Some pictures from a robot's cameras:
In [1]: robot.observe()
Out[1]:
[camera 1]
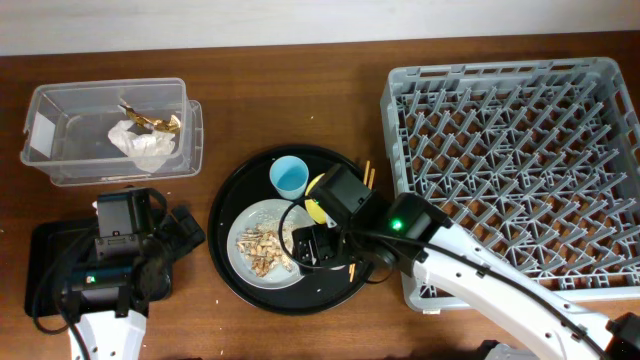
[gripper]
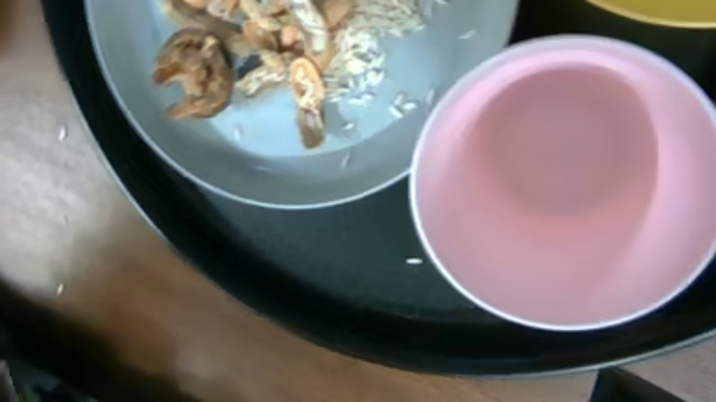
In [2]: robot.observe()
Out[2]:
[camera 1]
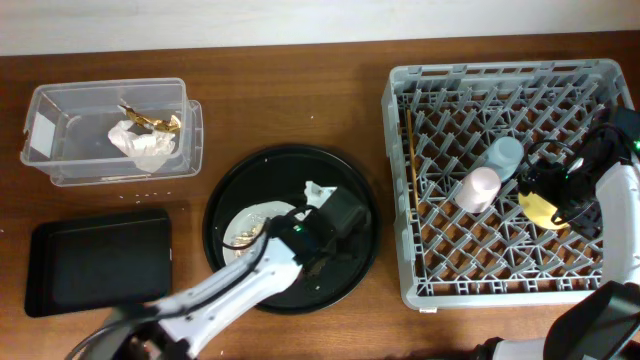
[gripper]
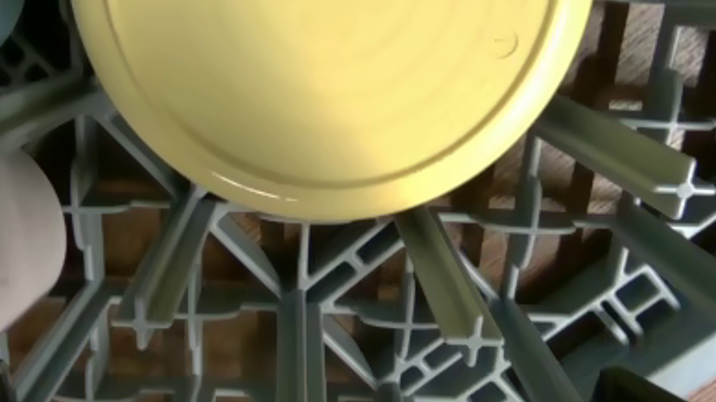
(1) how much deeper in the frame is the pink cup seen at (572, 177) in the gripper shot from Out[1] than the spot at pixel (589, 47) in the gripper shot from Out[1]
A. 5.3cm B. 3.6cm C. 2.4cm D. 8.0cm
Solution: D. 8.0cm
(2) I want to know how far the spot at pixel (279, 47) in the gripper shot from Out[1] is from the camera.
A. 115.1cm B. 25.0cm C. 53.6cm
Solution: B. 25.0cm
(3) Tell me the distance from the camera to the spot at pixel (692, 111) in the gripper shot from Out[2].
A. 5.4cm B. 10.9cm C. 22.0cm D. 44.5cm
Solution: C. 22.0cm
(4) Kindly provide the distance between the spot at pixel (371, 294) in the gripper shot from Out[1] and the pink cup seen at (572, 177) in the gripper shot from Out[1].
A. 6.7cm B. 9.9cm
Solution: B. 9.9cm
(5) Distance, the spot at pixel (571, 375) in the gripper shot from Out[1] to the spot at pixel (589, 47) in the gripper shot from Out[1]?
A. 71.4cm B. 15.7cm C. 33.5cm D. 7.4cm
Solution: B. 15.7cm
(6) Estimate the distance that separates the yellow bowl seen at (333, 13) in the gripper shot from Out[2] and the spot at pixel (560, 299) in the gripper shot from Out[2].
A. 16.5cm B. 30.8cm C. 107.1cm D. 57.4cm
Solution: A. 16.5cm
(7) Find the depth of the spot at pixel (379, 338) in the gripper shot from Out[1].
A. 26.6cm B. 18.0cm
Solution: A. 26.6cm
